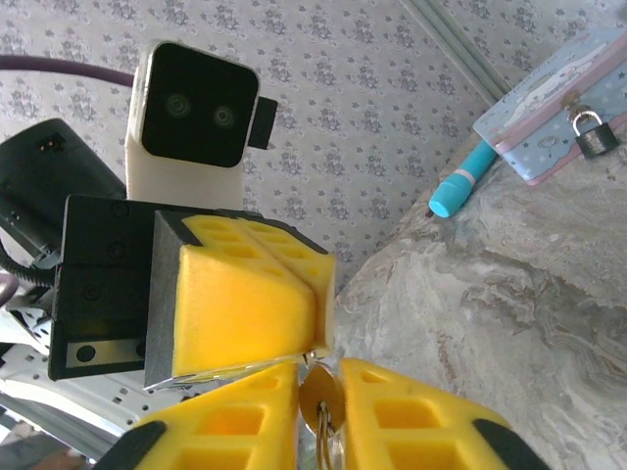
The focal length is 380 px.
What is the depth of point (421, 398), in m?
0.071
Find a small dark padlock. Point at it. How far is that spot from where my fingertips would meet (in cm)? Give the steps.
Where the fingertips would meet: at (319, 380), depth ≈ 9.3 cm
Small dark padlock: at (600, 141), depth ≈ 40.6 cm
Ahead = object depth − fingertip depth = 40.6 − 9.3 = 31.3 cm
Right of the fingertips ≈ 30.5 cm
Down from the fingertips ≈ -13.6 cm
Distance = √(ahead² + right² + down²) = √(31.3² + 30.5² + (-13.6)²) = 45.8 cm
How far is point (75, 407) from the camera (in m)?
0.367
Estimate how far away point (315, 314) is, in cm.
9.2
